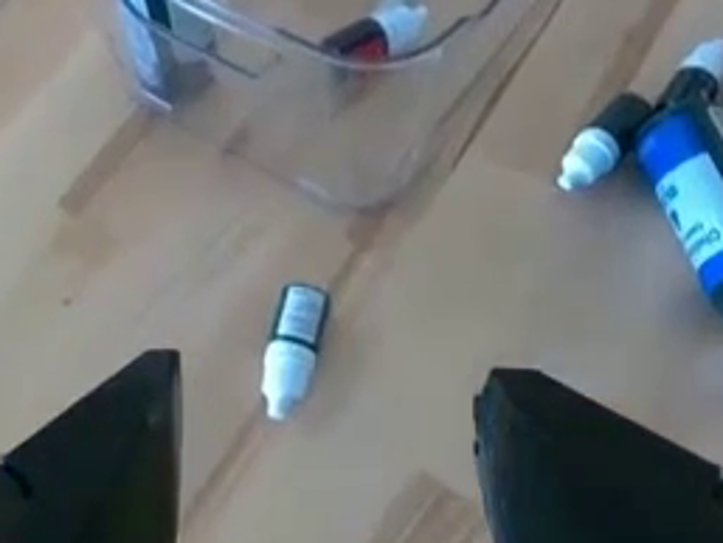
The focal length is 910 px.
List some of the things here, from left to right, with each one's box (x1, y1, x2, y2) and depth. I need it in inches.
1. small dropper bottle: [262, 281, 329, 419]; 12.8 in
2. small dropper bottle: [318, 3, 430, 59]; 15.3 in
3. small dropper bottle: [557, 90, 653, 191]; 13.9 in

